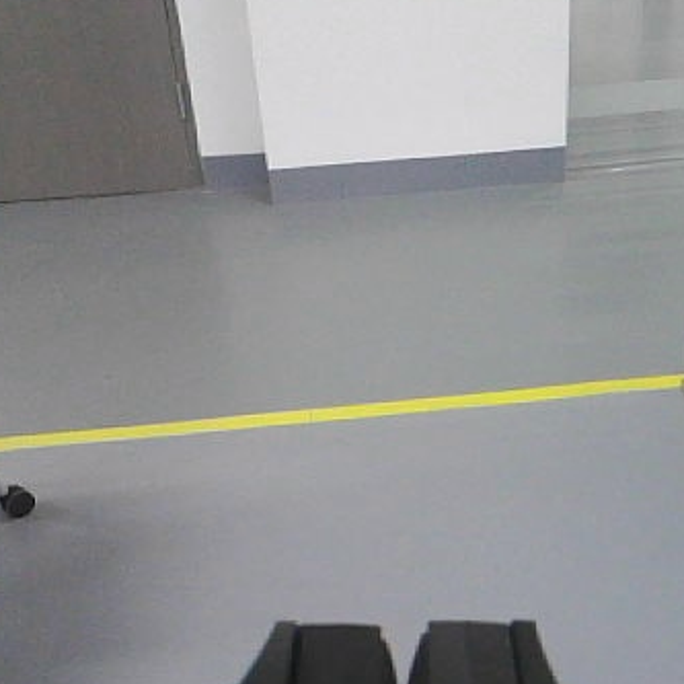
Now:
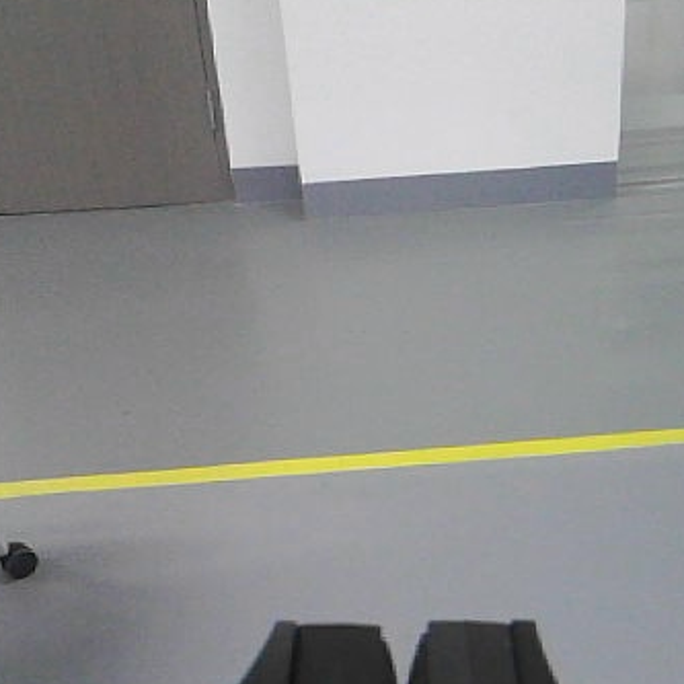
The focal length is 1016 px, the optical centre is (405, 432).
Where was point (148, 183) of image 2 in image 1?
[121, 172]
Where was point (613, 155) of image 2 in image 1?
[561, 141]
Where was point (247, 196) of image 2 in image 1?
[216, 183]
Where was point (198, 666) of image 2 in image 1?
[186, 584]
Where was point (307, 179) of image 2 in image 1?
[273, 166]
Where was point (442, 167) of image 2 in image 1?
[402, 153]
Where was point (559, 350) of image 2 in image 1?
[511, 315]
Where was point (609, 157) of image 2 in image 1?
[557, 143]
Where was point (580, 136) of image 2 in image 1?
[530, 124]
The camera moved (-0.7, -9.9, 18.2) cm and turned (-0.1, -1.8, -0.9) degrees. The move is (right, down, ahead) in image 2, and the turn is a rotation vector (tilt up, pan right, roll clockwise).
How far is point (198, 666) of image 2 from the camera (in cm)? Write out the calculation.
Same point in image 1: (186, 584)
Lens distortion: small
With the camera's turn undone = (186, 584) rotated by (0.1, 1.8, 0.9) degrees = (217, 578)
Shift in y = 578 - 666 = -88 px
Pixels from centre = 578 - 432 = 146 px
Depth = (focal length * move down - pixels from centre * move ahead) / shift = (1016 * (-9.9) - 146 * 18.2) / (-88) = (-10058.4 - 2657.2) / (-88) = -12715.6 / (-88) = 144.5 cm
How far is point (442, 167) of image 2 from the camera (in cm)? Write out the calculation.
Same point in image 1: (402, 153)
Lens distortion: small
With the camera's turn undone = (402, 153) rotated by (0.1, 1.8, 0.9) degrees = (438, 151)
Shift in y = 151 - 167 = -16 px
Pixels from centre = 151 - 432 = -281 px
Depth = (focal length * move down - pixels from centre * move ahead) / shift = (1016 * (-9.9) - (-281) * 18.2) / (-16) = (-10058.4 - (-5114.2)) / (-16) = -4944.2 / (-16) = 309.0 cm
